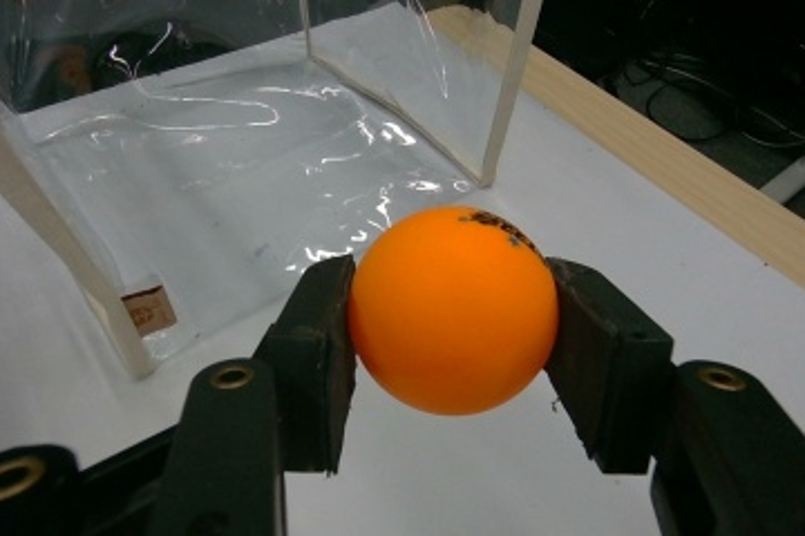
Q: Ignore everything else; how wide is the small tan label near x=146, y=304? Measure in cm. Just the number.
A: 1.7
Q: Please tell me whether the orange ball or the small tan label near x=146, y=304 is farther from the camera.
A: small tan label
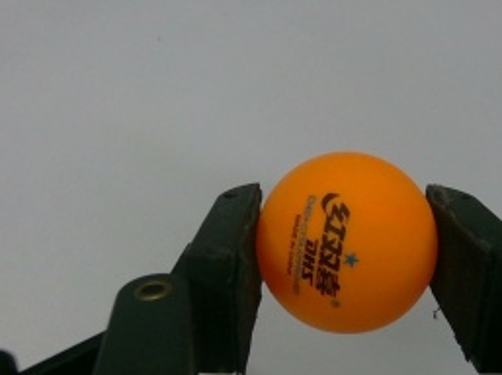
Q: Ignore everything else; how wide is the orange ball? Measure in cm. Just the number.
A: 3.2
